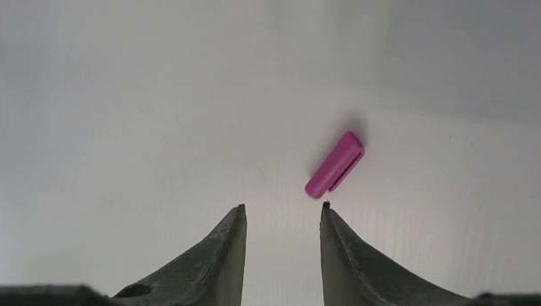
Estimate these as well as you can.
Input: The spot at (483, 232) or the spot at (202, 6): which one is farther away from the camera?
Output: spot at (202, 6)
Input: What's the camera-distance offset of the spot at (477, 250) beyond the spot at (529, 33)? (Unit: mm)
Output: 33
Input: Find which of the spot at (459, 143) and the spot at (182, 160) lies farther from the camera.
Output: spot at (182, 160)
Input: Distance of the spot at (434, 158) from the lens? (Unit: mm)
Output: 179
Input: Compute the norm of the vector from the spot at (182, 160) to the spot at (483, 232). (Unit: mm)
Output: 179
